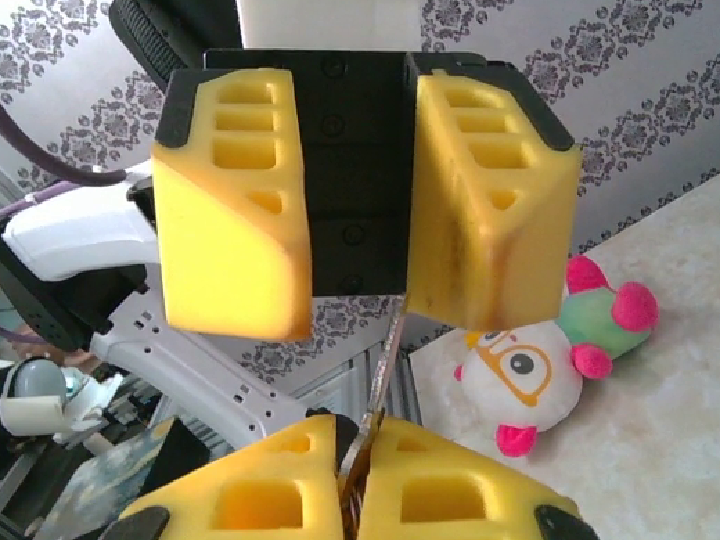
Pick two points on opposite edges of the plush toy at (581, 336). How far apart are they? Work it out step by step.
Physical size ≈ 18.9 cm
Edge pixels: (473, 404), (650, 293)
Apparent size = sqrt((650 - 473)^2 + (404 - 293)^2) = 209 px
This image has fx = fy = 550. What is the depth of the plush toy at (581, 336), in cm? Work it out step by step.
Distance = focal length * physical size / apparent size = 550 * 18.9 / 209 = 49.7 cm
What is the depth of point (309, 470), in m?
0.073
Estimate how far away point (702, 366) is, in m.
0.467
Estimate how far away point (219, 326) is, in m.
0.090
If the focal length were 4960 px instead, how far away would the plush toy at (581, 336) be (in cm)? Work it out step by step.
Distance = focal length * physical size / apparent size = 4960 * 18.9 / 209 = 448.5 cm
